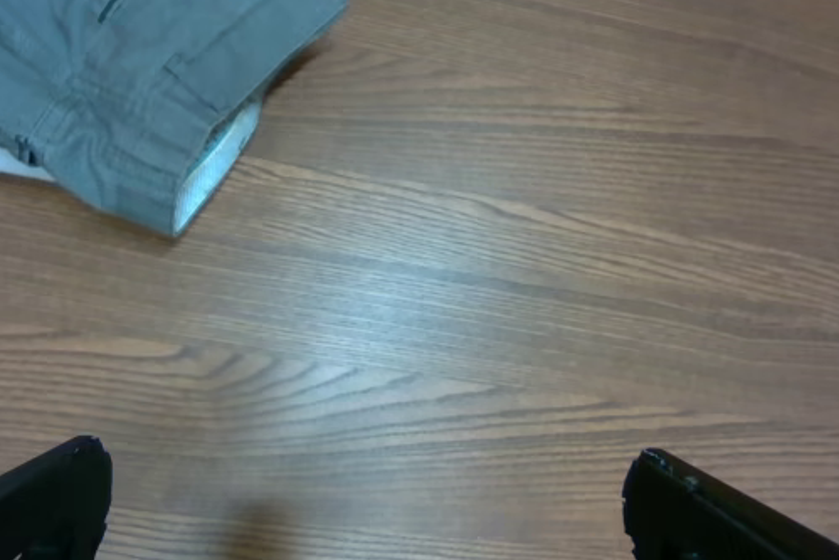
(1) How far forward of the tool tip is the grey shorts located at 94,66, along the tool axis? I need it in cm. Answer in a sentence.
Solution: In the gripper's forward direction, the gap from the tips to the grey shorts located at 94,66 measures 31 cm.
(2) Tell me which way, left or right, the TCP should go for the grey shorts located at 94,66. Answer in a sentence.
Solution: In the photo, the grey shorts located at 94,66 are found to the left of the gripper.
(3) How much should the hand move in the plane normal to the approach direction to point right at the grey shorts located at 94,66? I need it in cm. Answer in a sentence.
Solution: To line the gripper up with the grey shorts located at 94,66 in its own frame, it should move 18 cm left and 4 cm up.
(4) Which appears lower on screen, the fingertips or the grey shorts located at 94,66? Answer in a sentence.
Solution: The fingertips are lower in the shot.
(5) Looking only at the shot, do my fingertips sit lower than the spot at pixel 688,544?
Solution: No.
